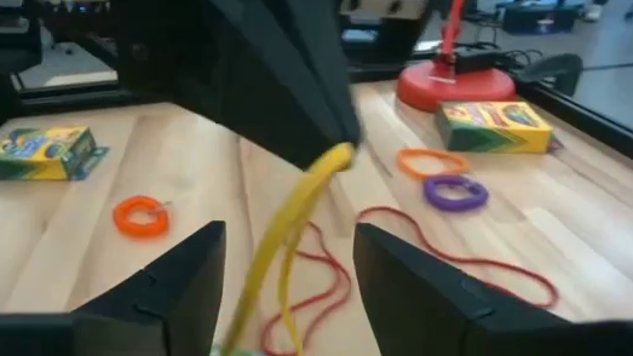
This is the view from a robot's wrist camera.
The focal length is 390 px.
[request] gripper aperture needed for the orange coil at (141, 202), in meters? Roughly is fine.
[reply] approximately 0.05 m
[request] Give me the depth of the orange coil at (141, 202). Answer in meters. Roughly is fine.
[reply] approximately 0.37 m
